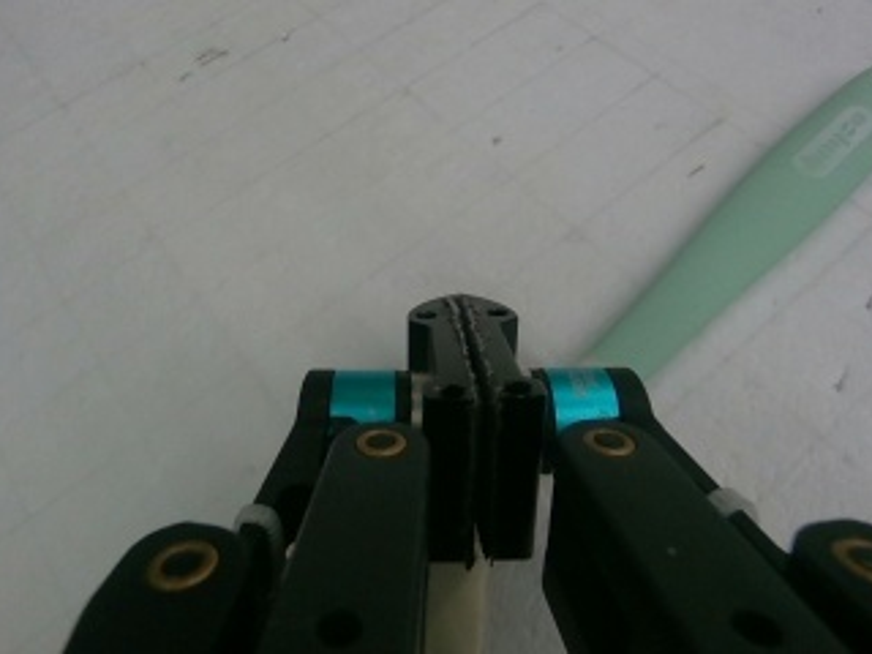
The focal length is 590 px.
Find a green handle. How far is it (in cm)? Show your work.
Pixel: (818, 164)
Endpoints: (734, 190), (792, 248)
Size in the image = √((792 - 734)² + (248 - 190)²) = 82 px
Physical size ≈ 1.7 cm
Distance = focal length × physical size / size in the image = 590 × 1.7 / 82 = 12.2 cm
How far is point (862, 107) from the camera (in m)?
0.13
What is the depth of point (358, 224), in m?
0.13
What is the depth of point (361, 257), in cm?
12.7
